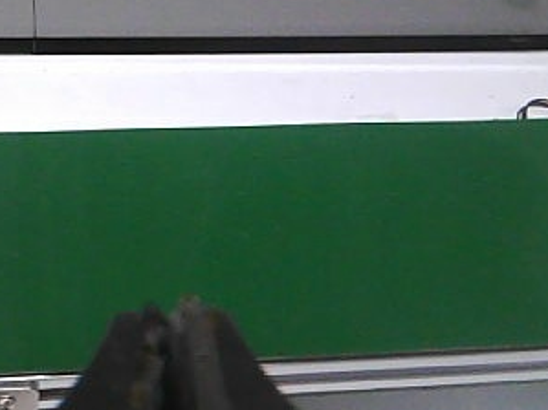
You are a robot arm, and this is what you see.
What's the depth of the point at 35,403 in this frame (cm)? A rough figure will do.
Roughly 34 centimeters.
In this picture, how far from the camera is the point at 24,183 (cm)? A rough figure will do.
41 centimeters or so.
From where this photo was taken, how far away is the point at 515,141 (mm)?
That's 490 millimeters.
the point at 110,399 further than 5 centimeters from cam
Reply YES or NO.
YES
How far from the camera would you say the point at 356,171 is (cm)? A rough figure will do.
Depth: 45 centimeters.
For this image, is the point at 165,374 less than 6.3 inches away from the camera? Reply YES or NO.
YES
